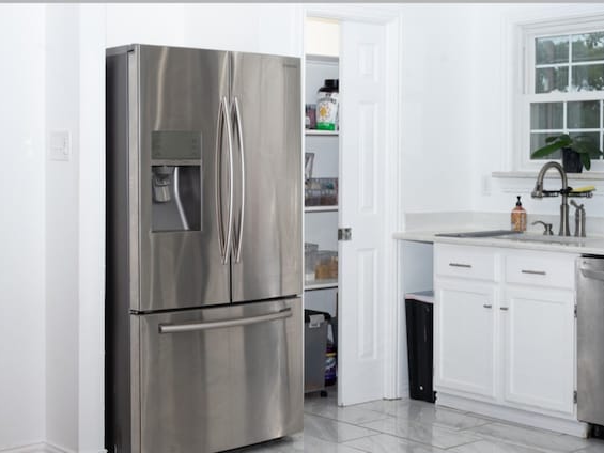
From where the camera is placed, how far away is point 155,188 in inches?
152

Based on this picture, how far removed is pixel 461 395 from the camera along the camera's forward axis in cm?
490

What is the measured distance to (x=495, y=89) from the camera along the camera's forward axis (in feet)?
17.9

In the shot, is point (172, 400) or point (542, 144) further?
point (542, 144)

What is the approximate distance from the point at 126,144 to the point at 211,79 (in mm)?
452

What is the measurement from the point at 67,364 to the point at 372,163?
202 centimetres

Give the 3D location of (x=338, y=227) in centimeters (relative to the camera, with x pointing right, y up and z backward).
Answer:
(20, 0, -514)

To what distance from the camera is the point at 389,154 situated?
5149 millimetres

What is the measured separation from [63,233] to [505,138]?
2.68 meters

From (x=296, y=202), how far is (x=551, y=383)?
1485 mm

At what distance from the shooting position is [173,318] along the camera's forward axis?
3886mm

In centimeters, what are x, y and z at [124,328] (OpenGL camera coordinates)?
(-74, -42, -389)

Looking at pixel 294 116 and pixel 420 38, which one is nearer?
pixel 294 116

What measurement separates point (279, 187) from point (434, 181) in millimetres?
1457

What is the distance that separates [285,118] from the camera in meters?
4.24

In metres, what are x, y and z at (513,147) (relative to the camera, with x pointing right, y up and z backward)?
(1.21, 0.45, -5.41)

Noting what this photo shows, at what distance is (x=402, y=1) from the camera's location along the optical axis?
5.10 meters

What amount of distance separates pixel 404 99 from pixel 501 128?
2.14 ft

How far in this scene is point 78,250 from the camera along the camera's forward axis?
386 cm

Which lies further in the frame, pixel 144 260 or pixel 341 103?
pixel 341 103

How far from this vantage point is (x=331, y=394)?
5.21m
